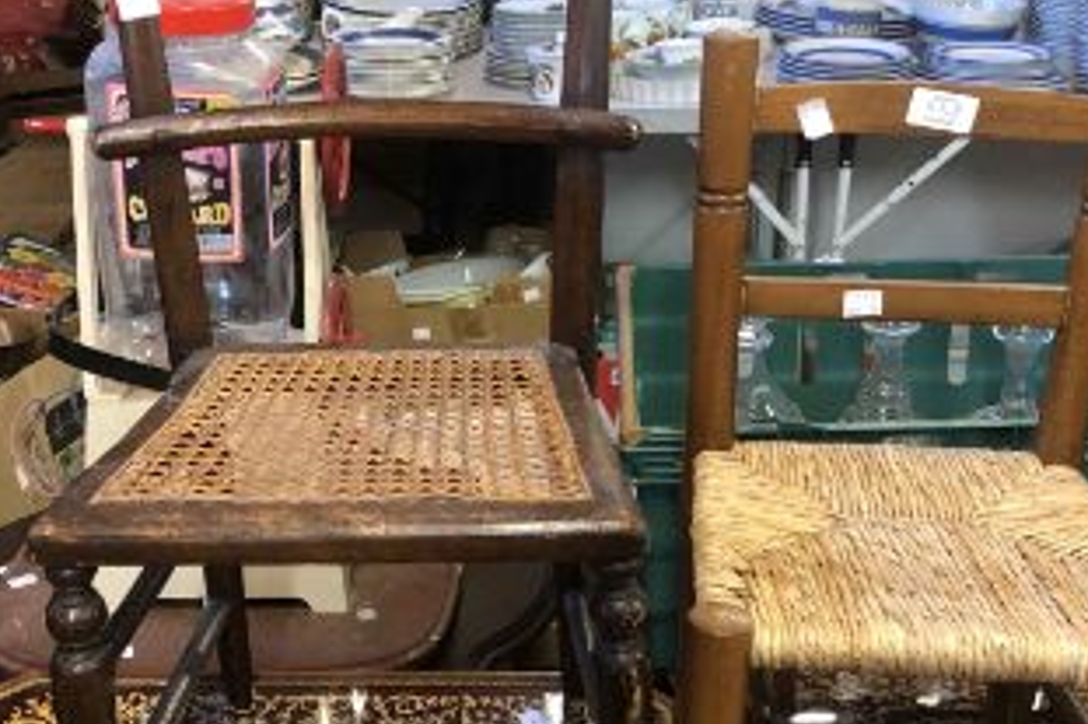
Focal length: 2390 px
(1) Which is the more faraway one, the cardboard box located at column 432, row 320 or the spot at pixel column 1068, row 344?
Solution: the cardboard box located at column 432, row 320
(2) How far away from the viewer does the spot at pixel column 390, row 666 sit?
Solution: approx. 222 centimeters
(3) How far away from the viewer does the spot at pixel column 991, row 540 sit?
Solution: approx. 188 centimeters
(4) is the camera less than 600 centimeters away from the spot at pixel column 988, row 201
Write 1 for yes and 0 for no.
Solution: 1
